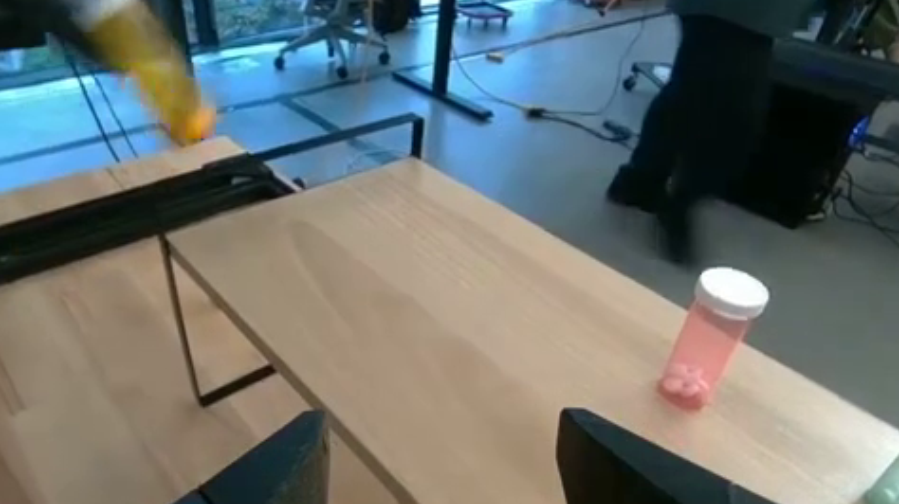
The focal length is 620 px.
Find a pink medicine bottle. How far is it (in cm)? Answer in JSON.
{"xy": [731, 292], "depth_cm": 24.5}
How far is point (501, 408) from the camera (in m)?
0.274
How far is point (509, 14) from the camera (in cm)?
447.2
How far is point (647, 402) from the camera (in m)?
0.280
